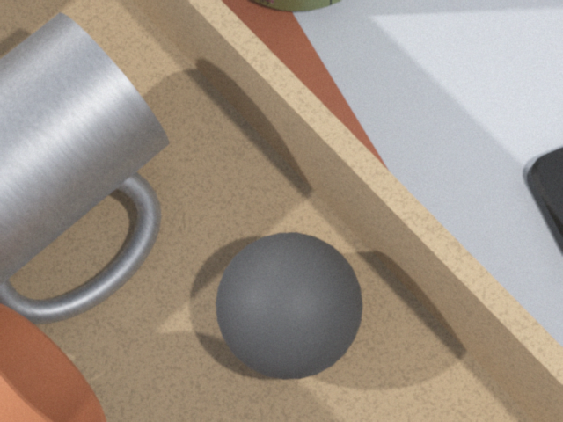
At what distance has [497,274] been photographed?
1.310ft

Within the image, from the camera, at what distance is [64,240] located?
1.316ft

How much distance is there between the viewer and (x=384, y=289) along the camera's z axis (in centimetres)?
39.4

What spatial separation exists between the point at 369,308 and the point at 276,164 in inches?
2.92

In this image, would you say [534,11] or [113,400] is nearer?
[113,400]

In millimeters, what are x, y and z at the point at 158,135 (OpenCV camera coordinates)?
(-47, -29, 356)

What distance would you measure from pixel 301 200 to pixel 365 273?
4.2 cm

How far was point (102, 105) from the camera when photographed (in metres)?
0.337

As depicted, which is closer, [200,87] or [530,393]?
[530,393]

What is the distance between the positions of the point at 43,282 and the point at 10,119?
9.0 cm

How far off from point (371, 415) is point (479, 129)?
0.441ft

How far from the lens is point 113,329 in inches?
15.38

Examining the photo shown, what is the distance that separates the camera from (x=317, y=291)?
33.9cm

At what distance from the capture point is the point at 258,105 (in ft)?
1.241

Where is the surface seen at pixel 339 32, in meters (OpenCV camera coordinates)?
(0.027, -0.082, 0.430)

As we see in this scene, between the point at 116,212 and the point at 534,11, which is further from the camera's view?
the point at 534,11

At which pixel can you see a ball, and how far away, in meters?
[288,305], 0.336 meters

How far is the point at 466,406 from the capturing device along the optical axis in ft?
1.248
